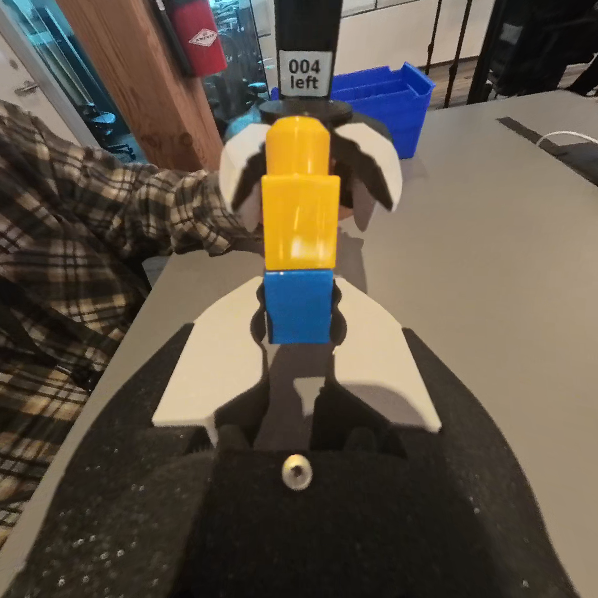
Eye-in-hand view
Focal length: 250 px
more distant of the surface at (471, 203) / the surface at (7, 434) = The surface at (471, 203).
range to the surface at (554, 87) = 1.764 meters.
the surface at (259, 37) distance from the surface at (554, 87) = 3.563 meters.
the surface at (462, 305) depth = 0.242 meters.
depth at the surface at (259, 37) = 3.443 meters.
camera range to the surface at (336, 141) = 0.165 meters.
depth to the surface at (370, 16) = 3.481 meters.
